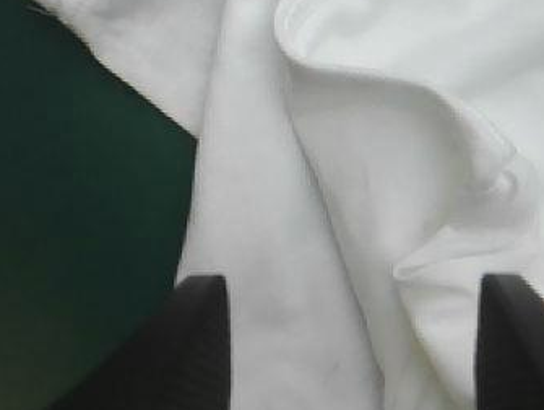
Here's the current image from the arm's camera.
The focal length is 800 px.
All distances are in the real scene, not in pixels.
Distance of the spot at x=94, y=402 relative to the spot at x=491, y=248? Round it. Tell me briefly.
Just about 8 inches.
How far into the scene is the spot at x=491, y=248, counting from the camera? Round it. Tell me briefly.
It's 10 inches away.
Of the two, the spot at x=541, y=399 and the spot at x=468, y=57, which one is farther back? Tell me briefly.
Looks like the spot at x=468, y=57.
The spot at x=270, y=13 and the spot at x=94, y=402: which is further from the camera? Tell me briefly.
Probably the spot at x=270, y=13.
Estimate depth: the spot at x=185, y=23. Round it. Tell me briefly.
Its depth is about 10 inches.
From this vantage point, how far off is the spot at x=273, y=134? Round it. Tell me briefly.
It's 10 inches away.
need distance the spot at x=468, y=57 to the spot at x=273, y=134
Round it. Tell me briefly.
3 inches or so.
